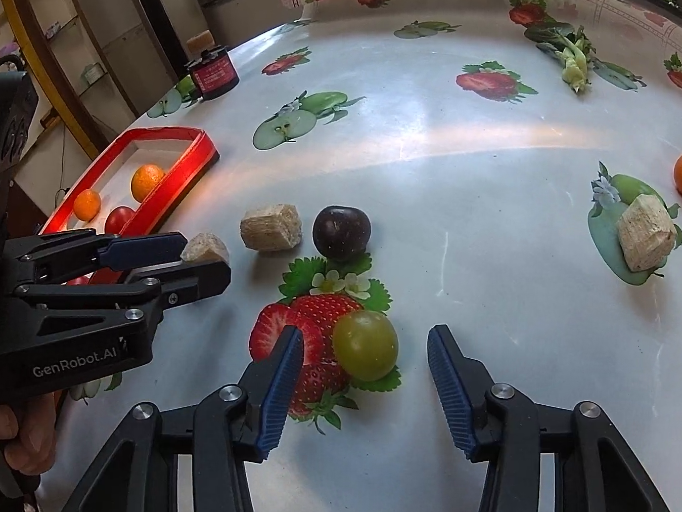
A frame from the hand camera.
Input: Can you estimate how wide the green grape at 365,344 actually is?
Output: 25 mm
